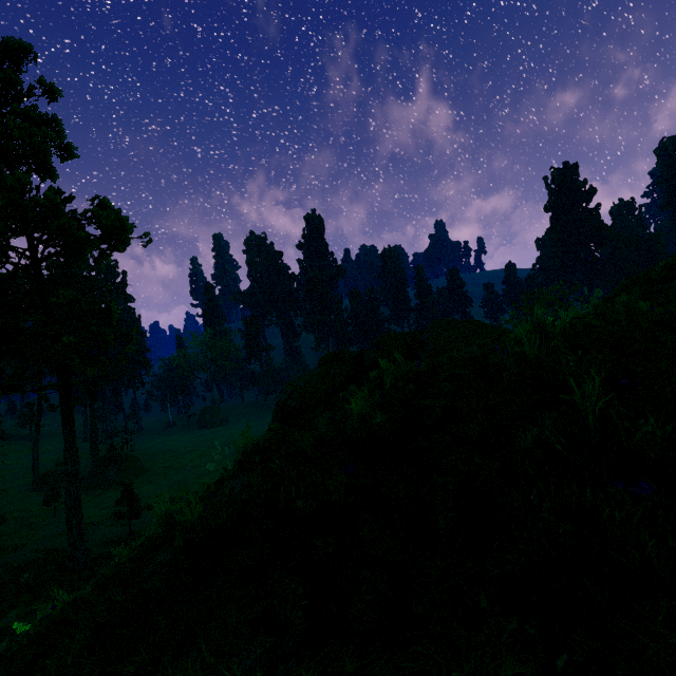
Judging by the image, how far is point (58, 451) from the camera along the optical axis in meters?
65.6

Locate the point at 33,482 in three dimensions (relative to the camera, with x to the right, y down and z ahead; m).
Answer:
(-41.22, 19.50, 45.72)

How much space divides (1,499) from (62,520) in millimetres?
19708

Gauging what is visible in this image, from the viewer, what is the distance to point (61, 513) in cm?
3528

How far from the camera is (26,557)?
23781 mm

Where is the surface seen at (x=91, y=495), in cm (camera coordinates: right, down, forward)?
(-2999, 1920, 4109)

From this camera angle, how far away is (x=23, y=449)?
6662 centimetres

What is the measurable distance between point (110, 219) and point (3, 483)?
180ft

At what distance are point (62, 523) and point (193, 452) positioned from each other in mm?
24235

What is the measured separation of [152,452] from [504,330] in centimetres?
6497

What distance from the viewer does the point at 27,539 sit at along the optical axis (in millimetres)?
27625

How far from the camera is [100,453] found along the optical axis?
6331 cm

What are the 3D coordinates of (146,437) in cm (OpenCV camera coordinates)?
(-4463, 2324, 7869)

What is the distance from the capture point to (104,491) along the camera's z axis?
41.9m

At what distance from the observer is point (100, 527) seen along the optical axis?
27.8 m

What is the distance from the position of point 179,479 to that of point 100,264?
29.2m

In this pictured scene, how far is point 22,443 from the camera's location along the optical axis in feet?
231

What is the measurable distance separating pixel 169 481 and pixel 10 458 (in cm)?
4430
